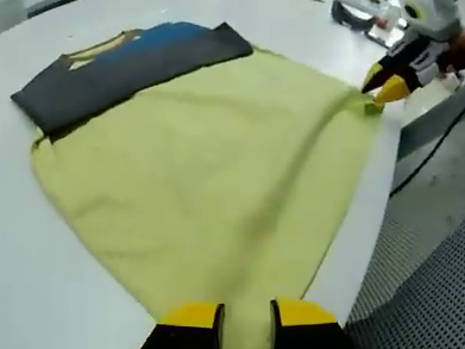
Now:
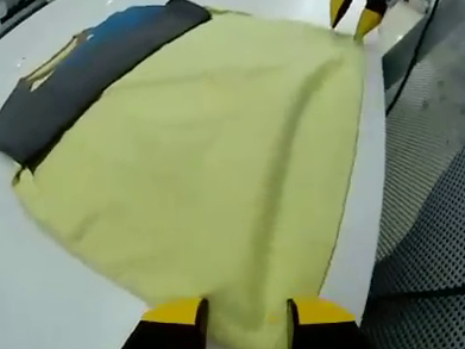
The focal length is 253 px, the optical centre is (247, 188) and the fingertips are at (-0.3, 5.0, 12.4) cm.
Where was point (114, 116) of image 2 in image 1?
[142, 117]
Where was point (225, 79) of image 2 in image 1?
[251, 114]
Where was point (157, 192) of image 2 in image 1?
[164, 197]
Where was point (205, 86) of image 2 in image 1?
[230, 113]
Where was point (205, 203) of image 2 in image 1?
[204, 217]
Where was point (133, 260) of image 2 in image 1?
[128, 252]
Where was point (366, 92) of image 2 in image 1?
[376, 152]
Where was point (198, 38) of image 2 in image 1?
[235, 69]
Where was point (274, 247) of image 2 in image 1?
[256, 269]
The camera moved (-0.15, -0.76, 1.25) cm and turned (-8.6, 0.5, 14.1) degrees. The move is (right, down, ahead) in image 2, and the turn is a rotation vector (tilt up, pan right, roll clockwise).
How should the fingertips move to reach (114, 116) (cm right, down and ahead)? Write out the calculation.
In image 1: (142, 117)
Lens distortion: too large to triangulate
Estimated depth ≈ 18.9 cm
Right of the camera ≈ -11.3 cm
Down from the camera ≈ -6.2 cm
From the fingertips = (right, down, depth) − fingertips = (-11.3, -6.2, 18.9) − (-0.3, 5.0, 12.4) = (-11.0, -11.2, 6.5) cm
If I closed now, would that point be between the fingertips? no
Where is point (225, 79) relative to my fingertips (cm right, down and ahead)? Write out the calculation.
In image 1: (251, 114)
Lens distortion: small
Without the rotation = (251, 114) rotated by (8.6, -0.5, -14.1) degrees = (225, 73)
Parallax in y = 73 − 79 = -6 px, too small to triangulate
Estimated depth ≈ 21.3 cm
Right of the camera ≈ -2.0 cm
Down from the camera ≈ -9.9 cm
From the fingertips = (right, down, depth) − fingertips = (-2.0, -9.9, 21.3) − (-0.3, 5.0, 12.4) = (-1.7, -14.9, 8.9) cm
If I closed now, would that point be between the fingertips? no
